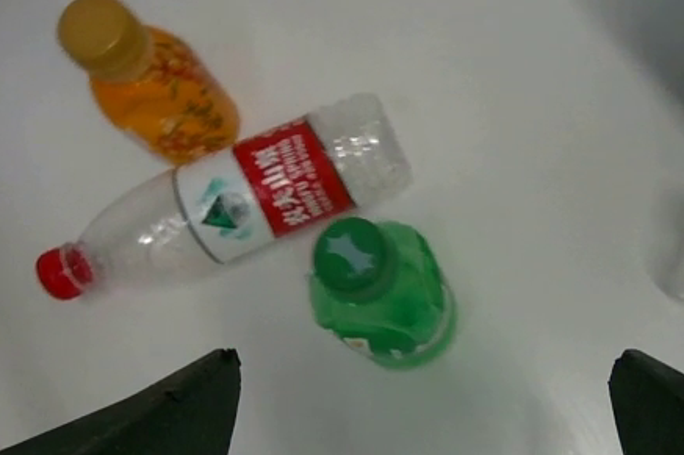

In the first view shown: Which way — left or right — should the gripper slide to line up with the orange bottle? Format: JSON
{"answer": "left"}
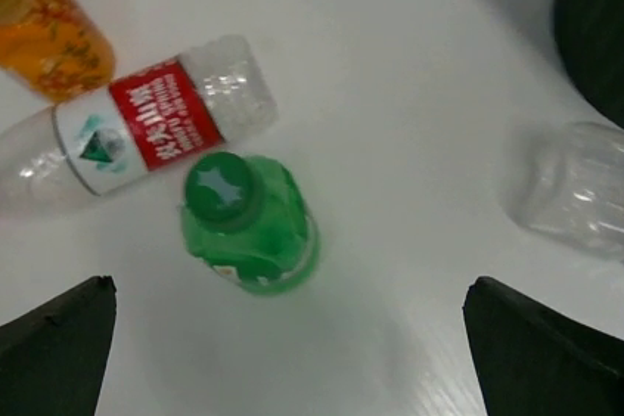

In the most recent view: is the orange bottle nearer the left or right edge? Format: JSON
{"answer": "left"}
